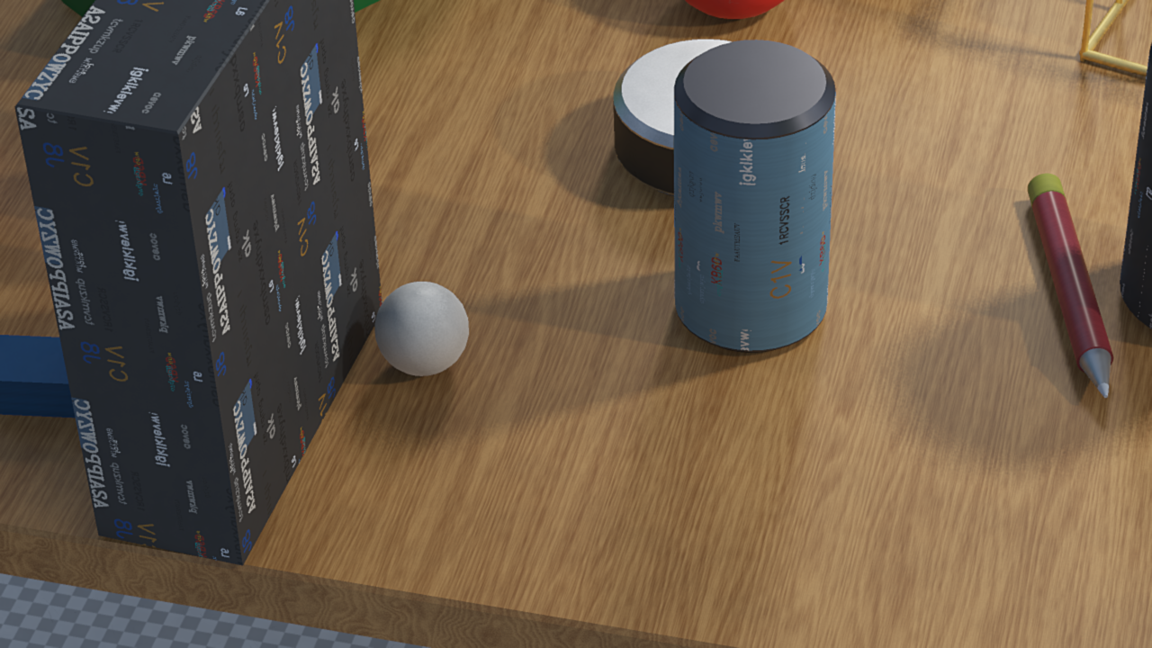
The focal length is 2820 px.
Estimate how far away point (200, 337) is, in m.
1.04
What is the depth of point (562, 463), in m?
1.16
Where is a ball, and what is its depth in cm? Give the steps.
Location: (421, 328)
Edges: (374, 328), (468, 328)
Span in pixels = 468 - 374 = 94 px
Actual span ≈ 3.9 cm
Depth = focal length · actual span / span in pixels = 2820 · 3.9 / 94 = 117.0 cm
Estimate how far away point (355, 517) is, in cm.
113.7
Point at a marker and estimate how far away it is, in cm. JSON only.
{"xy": [1071, 280], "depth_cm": 121.3}
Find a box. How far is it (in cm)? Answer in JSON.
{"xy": [202, 252], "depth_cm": 101.8}
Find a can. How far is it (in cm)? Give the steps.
Location: (752, 194)
Edges: (754, 40), (754, 352)
Span in pixels = 352 - 40 = 312 px
Actual span ≈ 13.3 cm
Depth = focal length · actual span / span in pixels = 2820 · 13.3 / 312 = 120.2 cm
